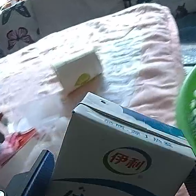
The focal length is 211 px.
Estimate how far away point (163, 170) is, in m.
0.096
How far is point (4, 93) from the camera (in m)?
0.522
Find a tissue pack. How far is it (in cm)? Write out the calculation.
Location: (78, 73)
Endpoints: (58, 80), (100, 62)
Size in pixels = √((100 − 58)² + (80 − 62)²) = 46 px
Real size ≈ 8.3 cm
Depth = focal length × real size / size in pixels = 211 × 8.3 / 46 = 38.1 cm
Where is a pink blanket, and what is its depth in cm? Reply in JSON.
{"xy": [116, 49], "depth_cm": 45.6}
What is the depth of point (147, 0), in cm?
108.4
